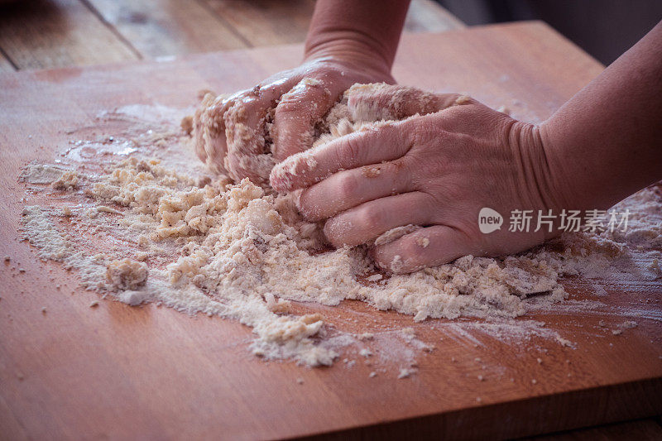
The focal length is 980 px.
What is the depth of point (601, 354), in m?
0.510
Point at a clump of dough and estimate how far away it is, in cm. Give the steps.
Pixel: (127, 274)
Opposite edges: (106, 275), (147, 273)
Span in the image = sqrt((147 - 106)**2 + (275 - 273)**2) = 41 px
True span ~ 2.2 cm
Depth = focal length * true span / span in the image = 980 * 2.2 / 41 = 52.6 cm
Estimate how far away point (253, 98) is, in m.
0.591
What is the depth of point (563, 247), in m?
0.577
